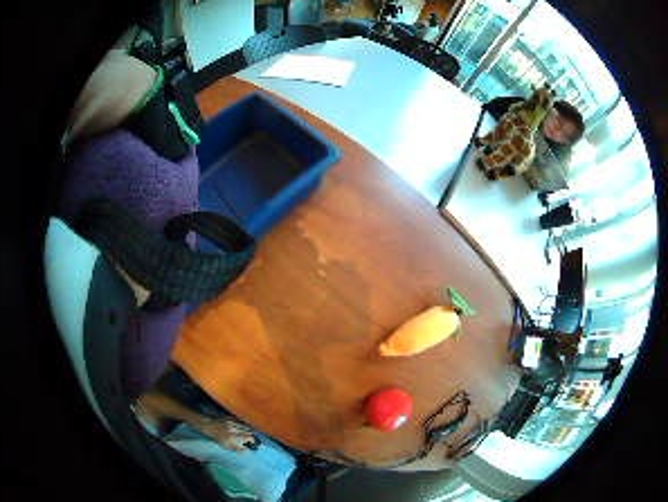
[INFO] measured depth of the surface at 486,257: 13 in
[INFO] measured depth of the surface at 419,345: 9 in
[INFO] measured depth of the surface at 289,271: 11 in
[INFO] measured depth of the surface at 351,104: 14 in
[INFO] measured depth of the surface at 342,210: 12 in
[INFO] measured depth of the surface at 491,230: 13 in
